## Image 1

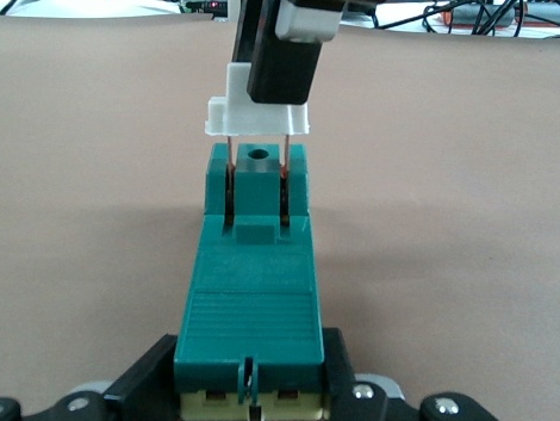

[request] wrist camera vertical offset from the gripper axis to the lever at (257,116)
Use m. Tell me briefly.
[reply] Estimate: 0.084 m up.
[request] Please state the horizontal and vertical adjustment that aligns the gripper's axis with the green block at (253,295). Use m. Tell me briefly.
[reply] Jog 0.002 m right and 0.028 m up.
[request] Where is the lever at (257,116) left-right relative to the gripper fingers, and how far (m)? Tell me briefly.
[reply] Just about 0.003 m right.
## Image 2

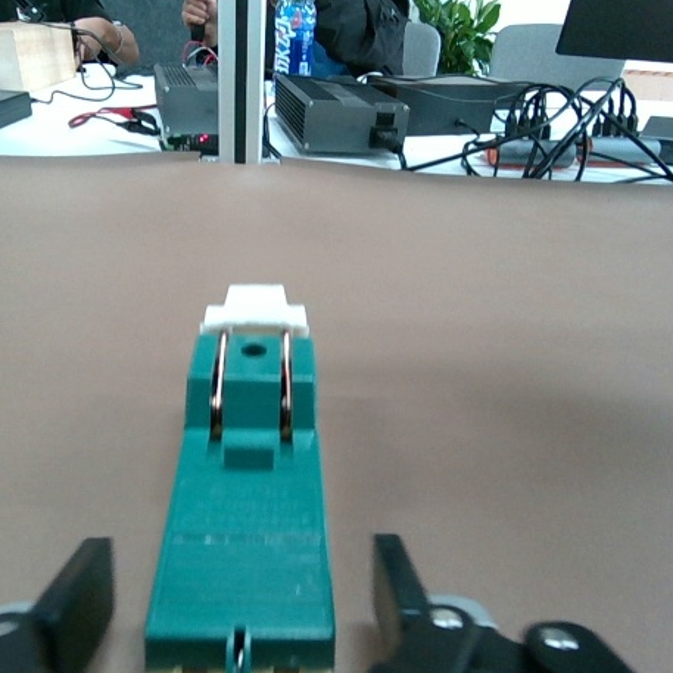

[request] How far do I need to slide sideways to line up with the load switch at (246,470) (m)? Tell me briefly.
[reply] 0.001 m right, more or less.
